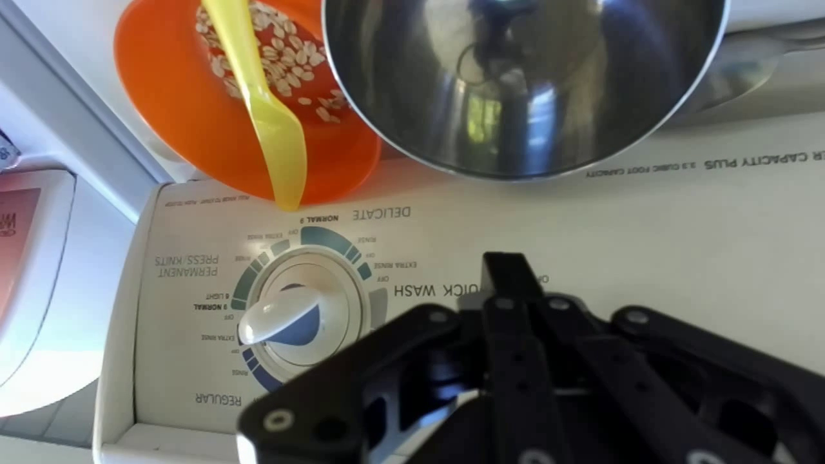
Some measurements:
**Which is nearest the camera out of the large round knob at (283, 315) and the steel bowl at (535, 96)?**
The steel bowl

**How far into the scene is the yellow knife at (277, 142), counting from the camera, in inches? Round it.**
9 inches

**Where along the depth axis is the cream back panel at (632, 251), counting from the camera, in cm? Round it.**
20 centimetres

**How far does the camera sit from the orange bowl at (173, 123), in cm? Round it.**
24 centimetres

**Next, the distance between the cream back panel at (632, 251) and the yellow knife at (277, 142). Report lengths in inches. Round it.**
6 inches

